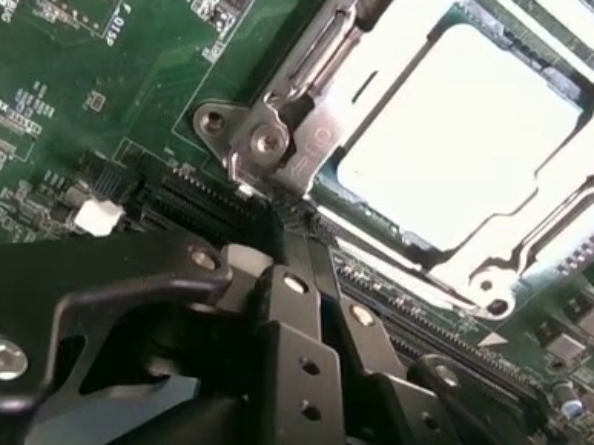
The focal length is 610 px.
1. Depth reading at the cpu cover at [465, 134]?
It's roughly 14 centimetres from the lens.
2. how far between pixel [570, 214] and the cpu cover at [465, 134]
The distance is about 4 centimetres.
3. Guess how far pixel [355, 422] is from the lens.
Pixel [355, 422] sits about 10 centimetres away.
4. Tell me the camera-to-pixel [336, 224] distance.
Its depth is about 16 centimetres.
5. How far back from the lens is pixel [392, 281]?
Looks like 17 centimetres.
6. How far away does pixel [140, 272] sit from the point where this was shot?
10 centimetres, roughly.
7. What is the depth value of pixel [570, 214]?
Estimated at 16 centimetres.
